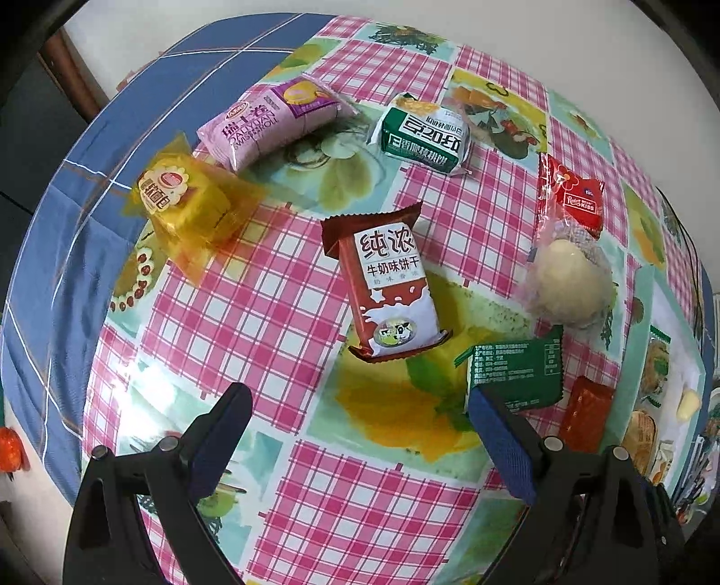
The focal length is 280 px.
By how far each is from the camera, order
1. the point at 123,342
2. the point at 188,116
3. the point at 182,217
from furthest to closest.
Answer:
the point at 188,116, the point at 123,342, the point at 182,217

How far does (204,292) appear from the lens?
0.502 ft

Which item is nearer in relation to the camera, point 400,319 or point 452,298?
point 400,319

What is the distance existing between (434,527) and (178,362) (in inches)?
7.65

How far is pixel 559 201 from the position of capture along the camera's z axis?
14.7 centimetres

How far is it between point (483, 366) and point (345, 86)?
24.8 cm

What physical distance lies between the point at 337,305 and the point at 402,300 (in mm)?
41

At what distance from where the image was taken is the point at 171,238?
123 millimetres

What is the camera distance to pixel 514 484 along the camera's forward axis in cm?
6.4

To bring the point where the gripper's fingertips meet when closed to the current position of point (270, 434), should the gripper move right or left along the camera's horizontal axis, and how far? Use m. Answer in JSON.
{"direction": "left", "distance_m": 0.050}

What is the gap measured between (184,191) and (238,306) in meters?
0.076

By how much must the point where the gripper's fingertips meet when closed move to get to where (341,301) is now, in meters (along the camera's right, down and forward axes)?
(-0.010, -0.039, 0.028)

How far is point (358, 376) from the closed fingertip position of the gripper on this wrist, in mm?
21

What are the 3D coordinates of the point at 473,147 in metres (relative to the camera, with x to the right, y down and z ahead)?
(0.094, -0.132, 0.185)

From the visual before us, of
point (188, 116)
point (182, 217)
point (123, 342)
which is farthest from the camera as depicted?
point (188, 116)

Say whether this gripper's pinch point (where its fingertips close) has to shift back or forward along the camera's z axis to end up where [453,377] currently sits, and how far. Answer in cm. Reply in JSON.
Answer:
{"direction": "forward", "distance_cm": 2.4}

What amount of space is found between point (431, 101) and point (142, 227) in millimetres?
262

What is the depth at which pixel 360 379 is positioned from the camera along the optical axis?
15.1 centimetres

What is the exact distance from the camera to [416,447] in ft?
0.478

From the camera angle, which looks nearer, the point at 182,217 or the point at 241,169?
the point at 182,217

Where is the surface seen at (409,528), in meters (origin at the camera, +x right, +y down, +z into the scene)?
(0.032, 0.139, 0.132)

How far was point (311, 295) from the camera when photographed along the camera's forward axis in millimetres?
158

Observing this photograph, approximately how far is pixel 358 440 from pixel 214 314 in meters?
0.112

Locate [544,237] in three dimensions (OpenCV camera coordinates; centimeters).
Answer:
(12.0, -4.6, 14.6)

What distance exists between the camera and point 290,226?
6.44 inches

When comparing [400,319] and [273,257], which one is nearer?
[400,319]

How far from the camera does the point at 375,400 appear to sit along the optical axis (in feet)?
0.490
